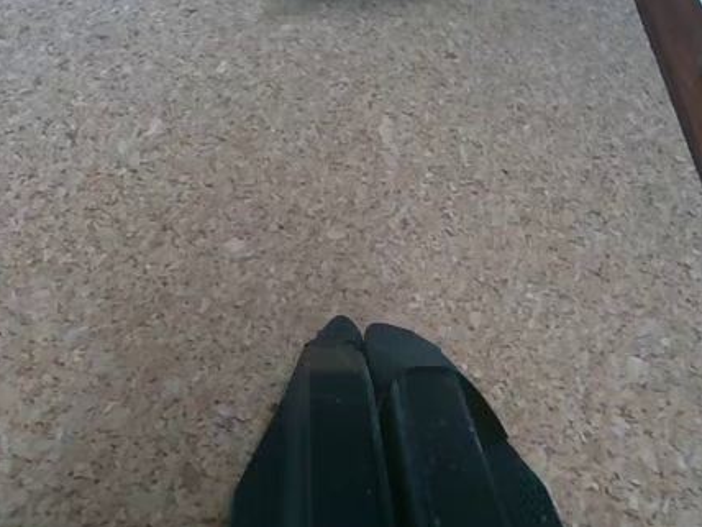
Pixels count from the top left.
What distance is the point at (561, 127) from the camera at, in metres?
0.153
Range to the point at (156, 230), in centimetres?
11.7
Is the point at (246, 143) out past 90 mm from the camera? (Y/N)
Y.
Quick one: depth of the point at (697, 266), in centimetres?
13.1
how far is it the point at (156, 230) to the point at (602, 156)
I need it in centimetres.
9.8
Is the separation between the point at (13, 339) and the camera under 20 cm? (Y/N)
Y.
